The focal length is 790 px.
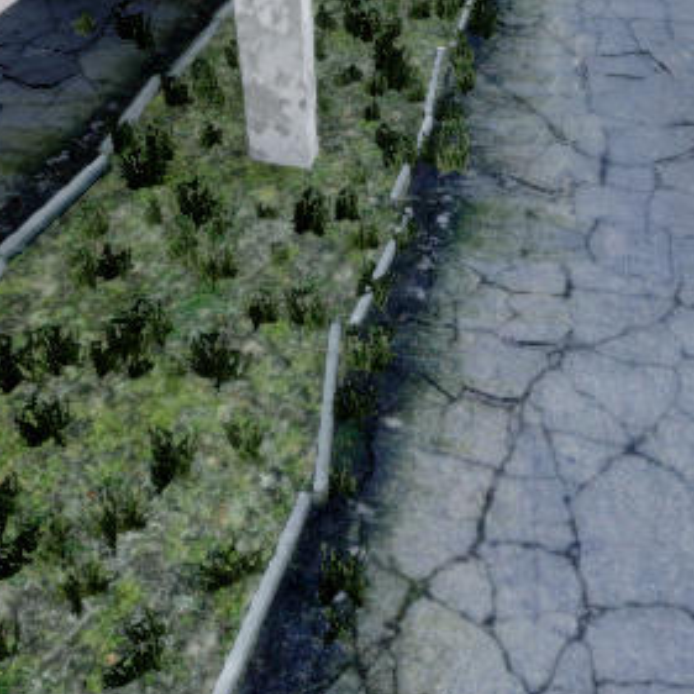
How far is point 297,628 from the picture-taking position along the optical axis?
4829 mm

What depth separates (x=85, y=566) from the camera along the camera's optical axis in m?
4.83

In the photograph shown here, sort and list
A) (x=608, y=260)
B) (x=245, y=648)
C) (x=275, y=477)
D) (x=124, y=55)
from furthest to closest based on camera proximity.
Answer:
(x=124, y=55) → (x=608, y=260) → (x=275, y=477) → (x=245, y=648)

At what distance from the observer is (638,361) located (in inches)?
236

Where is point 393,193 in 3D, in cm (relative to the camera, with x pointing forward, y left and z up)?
(715, -45, 144)

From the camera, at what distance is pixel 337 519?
17.2ft

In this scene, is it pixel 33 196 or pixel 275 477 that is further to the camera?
pixel 33 196

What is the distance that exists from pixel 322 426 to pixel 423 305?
1472 millimetres

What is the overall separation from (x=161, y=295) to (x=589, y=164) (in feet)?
14.2

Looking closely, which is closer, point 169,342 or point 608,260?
point 169,342

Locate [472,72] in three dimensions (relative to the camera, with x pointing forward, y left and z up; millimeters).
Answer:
(8407, -1421, 3095)

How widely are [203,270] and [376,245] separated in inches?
57.8

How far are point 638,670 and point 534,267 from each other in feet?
10.4

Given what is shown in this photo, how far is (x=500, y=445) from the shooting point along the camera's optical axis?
5555mm

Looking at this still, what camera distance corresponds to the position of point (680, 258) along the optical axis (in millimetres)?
6736

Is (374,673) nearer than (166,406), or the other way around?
(374,673)

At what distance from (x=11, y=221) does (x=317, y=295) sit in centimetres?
301

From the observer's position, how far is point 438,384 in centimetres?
581

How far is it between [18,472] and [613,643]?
382 cm

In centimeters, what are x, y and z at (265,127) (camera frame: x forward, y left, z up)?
(740, 77, 213)

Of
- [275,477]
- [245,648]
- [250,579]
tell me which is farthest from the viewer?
[275,477]

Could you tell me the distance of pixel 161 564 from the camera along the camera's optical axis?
201 inches

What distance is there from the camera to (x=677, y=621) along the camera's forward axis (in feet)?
15.6
